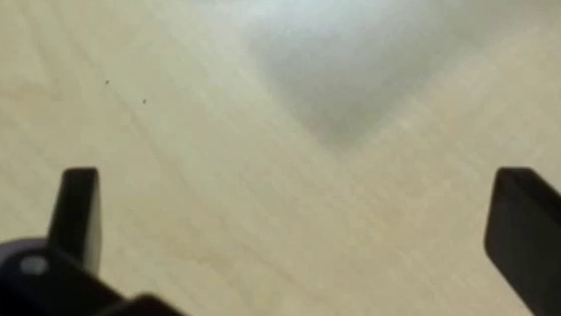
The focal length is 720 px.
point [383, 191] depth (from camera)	37.5 centimeters
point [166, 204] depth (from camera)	34.1 centimeters
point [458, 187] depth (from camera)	38.8 centimeters
